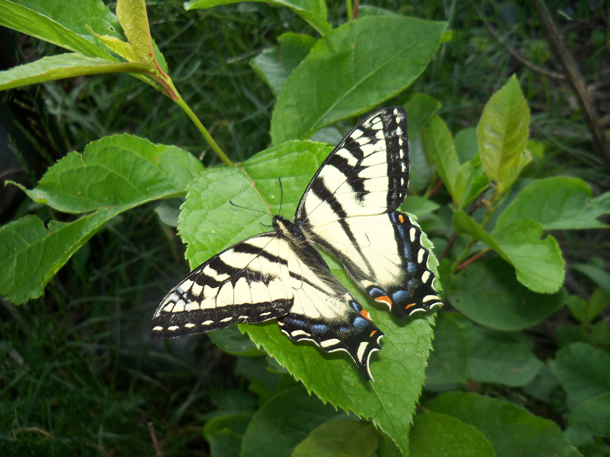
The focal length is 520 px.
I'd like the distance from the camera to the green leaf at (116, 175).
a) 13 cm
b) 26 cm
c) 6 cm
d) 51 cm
a
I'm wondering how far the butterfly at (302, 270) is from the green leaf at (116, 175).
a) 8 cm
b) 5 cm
b
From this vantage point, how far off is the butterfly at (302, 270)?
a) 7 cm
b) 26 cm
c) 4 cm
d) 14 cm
d
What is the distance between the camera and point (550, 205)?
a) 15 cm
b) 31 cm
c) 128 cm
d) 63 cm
a
